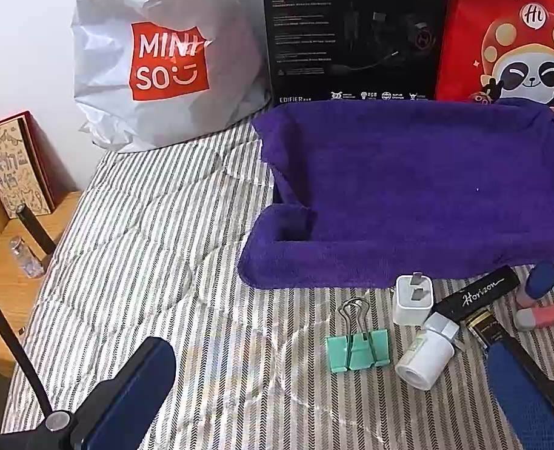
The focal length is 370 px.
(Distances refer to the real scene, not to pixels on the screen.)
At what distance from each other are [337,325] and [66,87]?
0.61 meters

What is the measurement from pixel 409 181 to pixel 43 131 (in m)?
0.68

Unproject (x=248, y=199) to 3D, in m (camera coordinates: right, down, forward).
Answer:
(-0.028, -0.024, 0.363)

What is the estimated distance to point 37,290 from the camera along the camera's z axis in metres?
0.53

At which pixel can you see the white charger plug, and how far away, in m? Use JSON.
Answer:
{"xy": [411, 301], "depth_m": 0.238}

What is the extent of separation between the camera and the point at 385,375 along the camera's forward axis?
230mm

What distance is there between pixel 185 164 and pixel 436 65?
1.052 feet

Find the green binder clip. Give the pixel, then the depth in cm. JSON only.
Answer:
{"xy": [357, 352], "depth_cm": 23.5}

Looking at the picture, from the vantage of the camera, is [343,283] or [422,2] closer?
[343,283]

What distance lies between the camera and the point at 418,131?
0.39 metres

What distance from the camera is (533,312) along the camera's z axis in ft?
0.75

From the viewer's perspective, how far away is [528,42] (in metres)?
0.32

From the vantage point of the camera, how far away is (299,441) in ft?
0.68

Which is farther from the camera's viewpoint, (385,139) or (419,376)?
(385,139)

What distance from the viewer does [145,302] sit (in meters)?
0.30

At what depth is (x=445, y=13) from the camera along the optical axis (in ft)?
1.12

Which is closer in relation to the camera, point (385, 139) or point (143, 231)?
point (143, 231)

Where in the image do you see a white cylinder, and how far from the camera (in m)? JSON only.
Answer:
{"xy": [430, 349], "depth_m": 0.211}

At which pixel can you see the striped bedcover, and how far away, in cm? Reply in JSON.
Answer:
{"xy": [230, 419], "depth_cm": 22.5}

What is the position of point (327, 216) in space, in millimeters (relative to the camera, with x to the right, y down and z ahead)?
(44, -8, 328)

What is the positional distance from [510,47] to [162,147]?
44.1 centimetres
